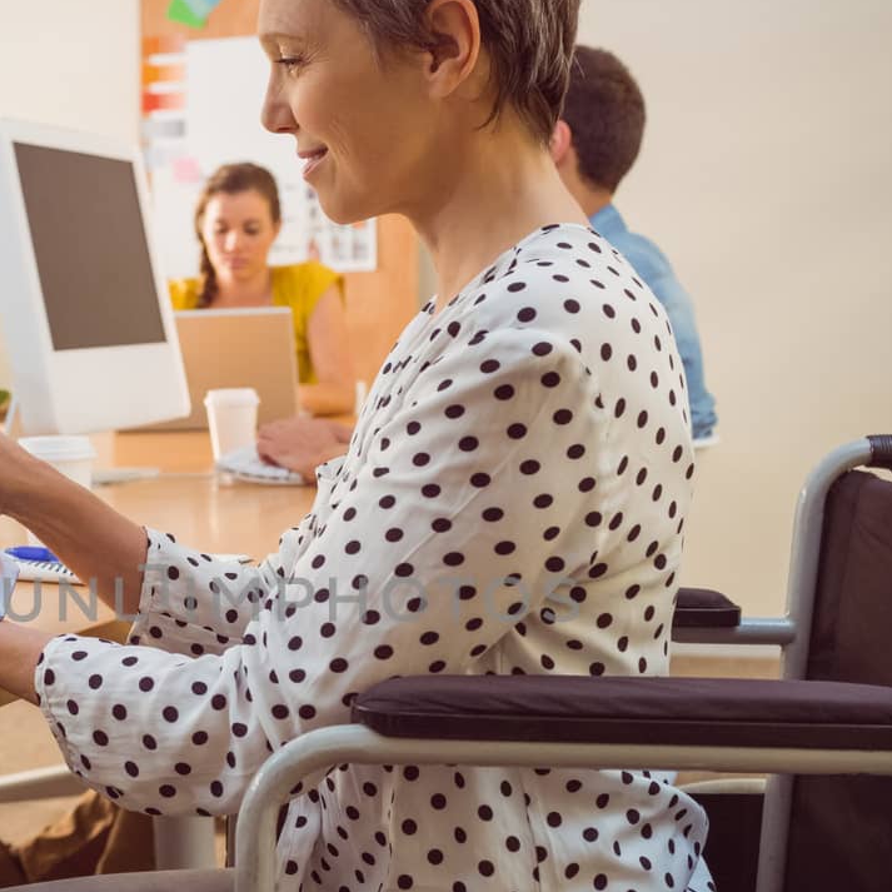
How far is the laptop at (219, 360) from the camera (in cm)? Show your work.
Edge pixels: (140, 426), (289, 311)
Physical span ≈ 31.8 cm
Span in the image = √((289 − 140)² + (426 − 311)²) = 188 px
Focal length ≈ 1670 px
Distance = focal length × physical span ÷ span in the image = 1670 × 31.8 ÷ 188 = 282.5 cm
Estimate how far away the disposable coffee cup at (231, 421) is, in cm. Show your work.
Edge pixels: (222, 388), (222, 463)
Physical span ≈ 10.8 cm
Span in the image = 463 − 388 = 75 px
Distance = focal length × physical span ÷ span in the image = 1670 × 10.8 ÷ 75 = 240.5 cm
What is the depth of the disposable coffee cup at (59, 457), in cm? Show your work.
Edge pixels: (19, 439), (92, 484)
Physical span ≈ 10.9 cm
Span in the image = √((92 − 19)² + (484 − 439)²) = 86 px
Distance = focal length × physical span ÷ span in the image = 1670 × 10.9 ÷ 86 = 211.7 cm
